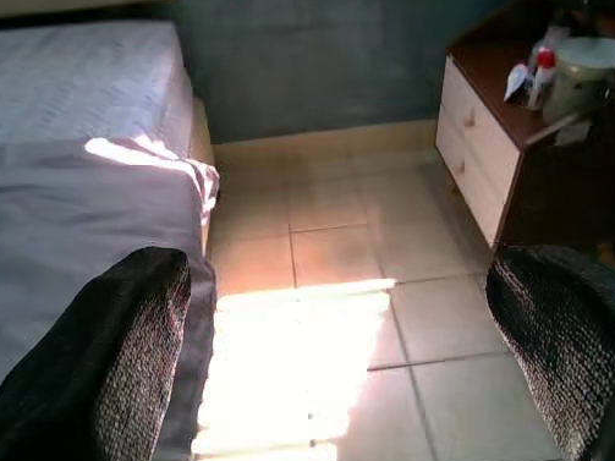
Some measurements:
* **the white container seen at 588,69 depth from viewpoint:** 30 inches.
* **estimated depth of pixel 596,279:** 3 inches.
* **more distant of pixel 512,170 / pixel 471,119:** Pixel 471,119.
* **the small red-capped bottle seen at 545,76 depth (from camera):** 32 inches.
